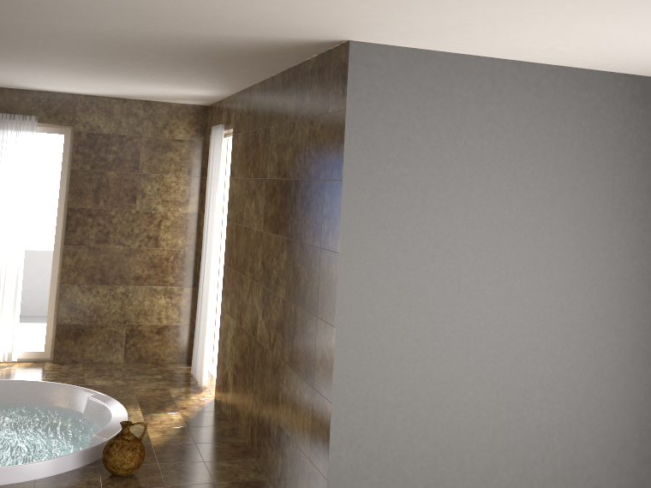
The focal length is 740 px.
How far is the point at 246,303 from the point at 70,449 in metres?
1.47

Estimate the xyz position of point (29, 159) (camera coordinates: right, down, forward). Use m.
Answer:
(-2.73, -0.76, 6.69)

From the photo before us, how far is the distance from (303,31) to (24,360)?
489cm

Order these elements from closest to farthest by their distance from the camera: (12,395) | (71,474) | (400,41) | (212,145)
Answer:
(400,41) → (71,474) → (12,395) → (212,145)

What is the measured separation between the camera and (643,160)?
14.2ft

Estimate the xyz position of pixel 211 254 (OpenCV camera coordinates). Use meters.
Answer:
(-0.99, 0.09, 6.51)

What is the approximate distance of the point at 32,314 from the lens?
932cm

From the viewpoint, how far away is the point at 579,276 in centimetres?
423

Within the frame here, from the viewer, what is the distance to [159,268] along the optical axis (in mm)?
7240

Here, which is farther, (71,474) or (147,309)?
(147,309)

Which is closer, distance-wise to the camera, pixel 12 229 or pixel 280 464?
pixel 280 464

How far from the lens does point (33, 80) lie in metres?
5.93

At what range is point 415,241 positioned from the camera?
3.88 meters

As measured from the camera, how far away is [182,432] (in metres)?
5.43

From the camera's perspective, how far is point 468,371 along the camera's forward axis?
404 centimetres

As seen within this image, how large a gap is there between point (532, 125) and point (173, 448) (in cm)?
308

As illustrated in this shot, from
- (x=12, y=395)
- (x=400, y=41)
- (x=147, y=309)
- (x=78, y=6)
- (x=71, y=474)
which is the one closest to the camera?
(x=78, y=6)

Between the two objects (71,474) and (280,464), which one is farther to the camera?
(280,464)

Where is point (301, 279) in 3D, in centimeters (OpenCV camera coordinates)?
(-14, 19, 429)

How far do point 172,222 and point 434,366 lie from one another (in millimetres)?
3936

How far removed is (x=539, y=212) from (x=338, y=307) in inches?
48.8

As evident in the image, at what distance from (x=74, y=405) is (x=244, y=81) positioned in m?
2.62

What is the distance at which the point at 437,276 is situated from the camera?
3.93 meters
